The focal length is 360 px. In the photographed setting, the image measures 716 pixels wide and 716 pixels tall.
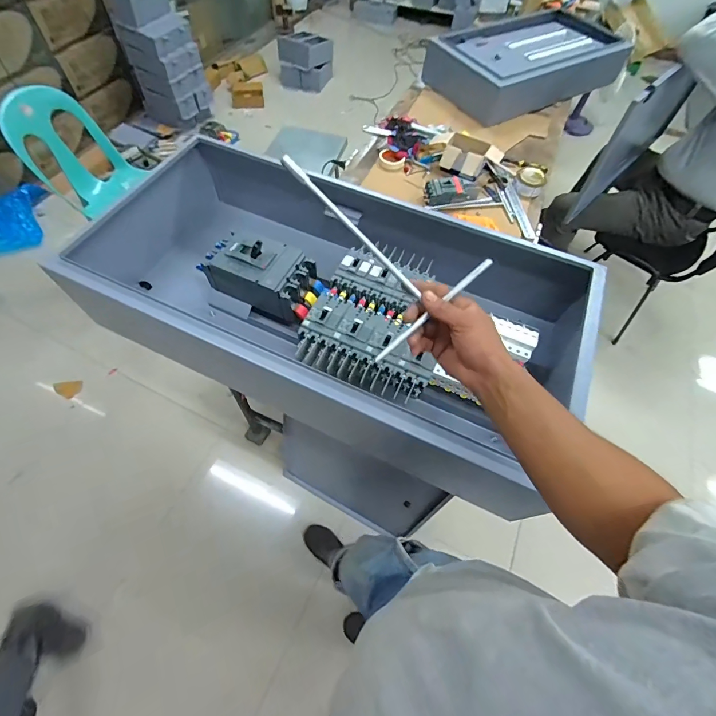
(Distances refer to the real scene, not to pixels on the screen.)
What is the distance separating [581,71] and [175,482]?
8.912 ft

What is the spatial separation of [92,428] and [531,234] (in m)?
2.242

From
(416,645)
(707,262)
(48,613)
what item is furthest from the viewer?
(707,262)

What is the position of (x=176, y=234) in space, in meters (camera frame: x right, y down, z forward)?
(-0.562, -0.380, 1.092)

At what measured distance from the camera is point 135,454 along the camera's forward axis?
1957mm

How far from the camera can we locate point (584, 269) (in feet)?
2.743

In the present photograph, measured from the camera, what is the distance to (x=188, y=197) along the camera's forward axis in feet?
3.612

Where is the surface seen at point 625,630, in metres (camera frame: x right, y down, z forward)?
(0.148, 0.151, 0.208)

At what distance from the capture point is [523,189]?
1.297m

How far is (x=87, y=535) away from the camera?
5.968 feet

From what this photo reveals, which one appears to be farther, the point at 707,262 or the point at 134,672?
the point at 134,672

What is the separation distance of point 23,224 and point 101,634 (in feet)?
7.196

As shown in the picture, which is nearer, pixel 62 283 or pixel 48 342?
pixel 62 283

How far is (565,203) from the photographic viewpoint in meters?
1.619

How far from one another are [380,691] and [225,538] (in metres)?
2.072

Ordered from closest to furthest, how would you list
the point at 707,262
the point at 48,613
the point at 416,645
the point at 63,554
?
the point at 416,645 < the point at 48,613 < the point at 707,262 < the point at 63,554

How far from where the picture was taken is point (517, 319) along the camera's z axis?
3.303 ft

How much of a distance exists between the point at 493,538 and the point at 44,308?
230.6 cm

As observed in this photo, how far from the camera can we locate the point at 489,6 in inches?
80.74

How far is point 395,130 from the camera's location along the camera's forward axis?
138.2cm

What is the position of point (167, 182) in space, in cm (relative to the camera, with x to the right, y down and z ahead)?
(-56.1, -51.6, 103.9)

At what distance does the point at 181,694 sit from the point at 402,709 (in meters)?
2.228

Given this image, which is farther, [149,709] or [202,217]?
[149,709]
